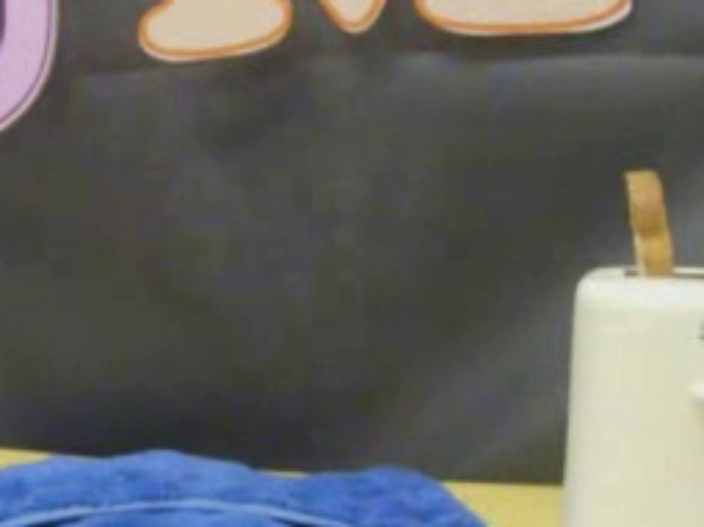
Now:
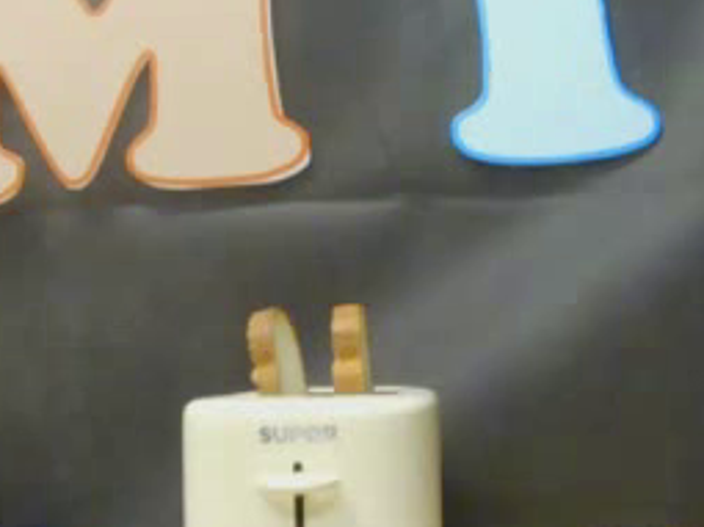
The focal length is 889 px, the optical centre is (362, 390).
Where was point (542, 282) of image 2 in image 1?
out of view
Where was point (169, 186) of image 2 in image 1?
[467, 31]
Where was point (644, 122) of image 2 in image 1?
out of view
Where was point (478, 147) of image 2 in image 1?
out of view
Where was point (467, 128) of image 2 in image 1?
out of view
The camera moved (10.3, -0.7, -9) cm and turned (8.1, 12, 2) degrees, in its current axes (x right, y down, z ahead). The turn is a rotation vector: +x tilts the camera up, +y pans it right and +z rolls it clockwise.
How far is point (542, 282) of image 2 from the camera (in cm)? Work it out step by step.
Match in image 1: out of view, so can't triangulate
Depth ≈ 68.5 cm
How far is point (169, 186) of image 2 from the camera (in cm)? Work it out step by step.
Match in image 1: (467, 31)
Lens distortion: too large to triangulate
Depth ≈ 72.6 cm
